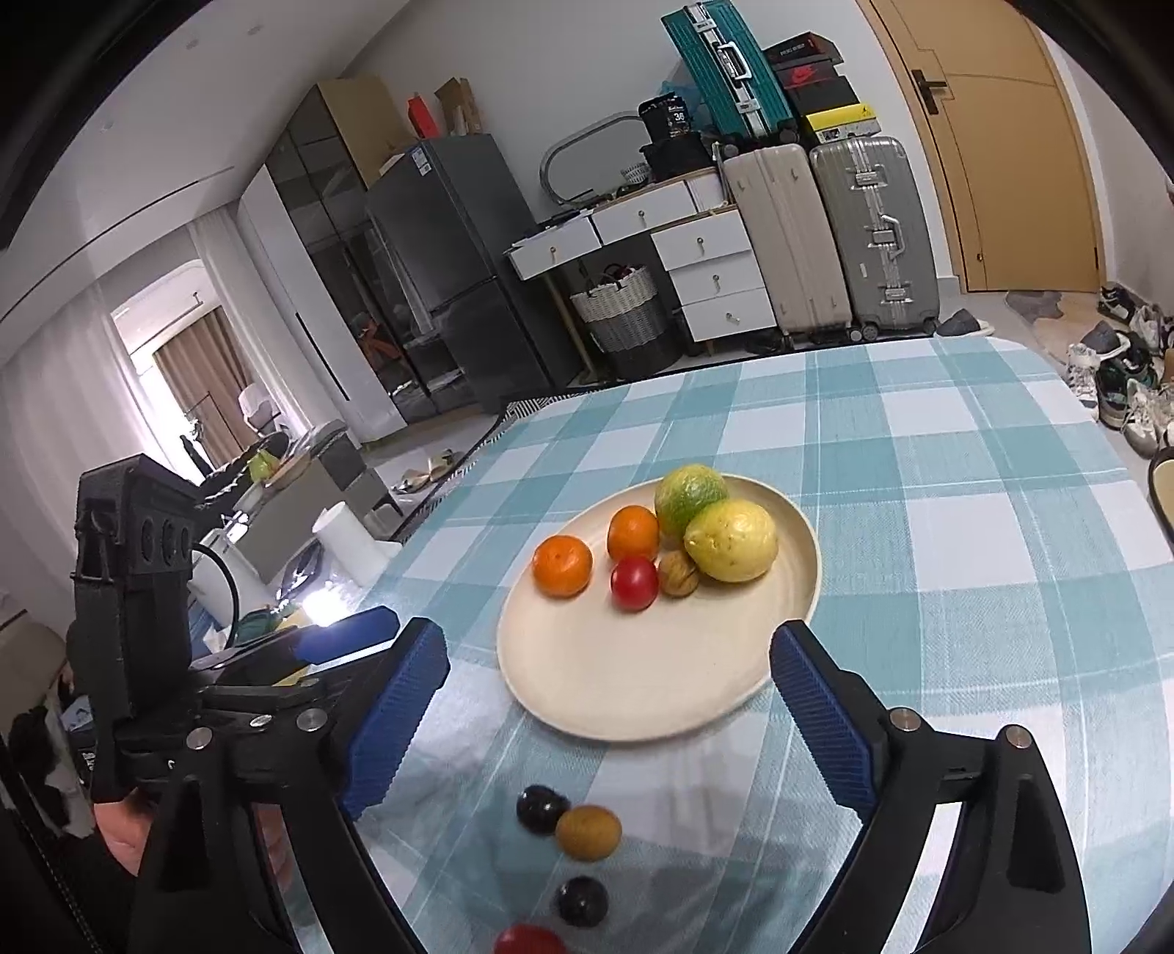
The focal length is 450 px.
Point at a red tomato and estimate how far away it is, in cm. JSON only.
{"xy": [633, 577], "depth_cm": 24.3}
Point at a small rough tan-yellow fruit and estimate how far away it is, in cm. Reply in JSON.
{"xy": [588, 833], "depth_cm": 14.1}
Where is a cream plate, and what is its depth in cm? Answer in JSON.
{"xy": [596, 671], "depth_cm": 22.7}
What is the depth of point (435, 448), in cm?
218.5
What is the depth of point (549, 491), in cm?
40.8
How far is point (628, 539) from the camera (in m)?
0.259
